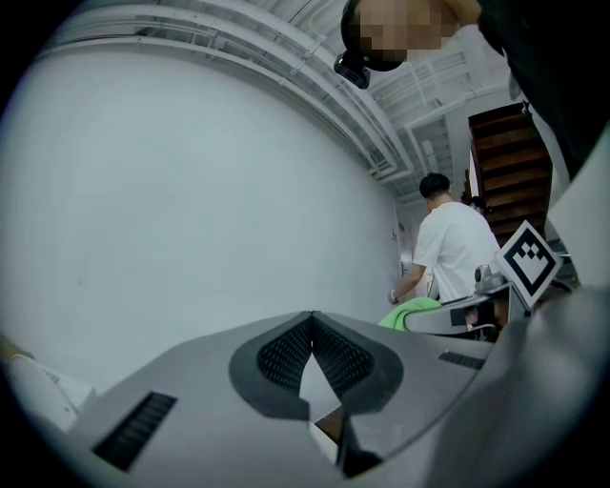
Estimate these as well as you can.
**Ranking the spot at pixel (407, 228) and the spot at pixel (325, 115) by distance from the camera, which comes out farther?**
the spot at pixel (407, 228)

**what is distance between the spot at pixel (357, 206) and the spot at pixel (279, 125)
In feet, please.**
3.2 ft

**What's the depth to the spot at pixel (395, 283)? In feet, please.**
5.7 ft

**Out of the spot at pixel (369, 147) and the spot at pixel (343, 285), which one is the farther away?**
the spot at pixel (369, 147)

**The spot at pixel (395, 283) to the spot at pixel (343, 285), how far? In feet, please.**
3.9 ft

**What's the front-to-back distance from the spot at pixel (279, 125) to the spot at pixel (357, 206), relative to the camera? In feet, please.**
1.6 ft

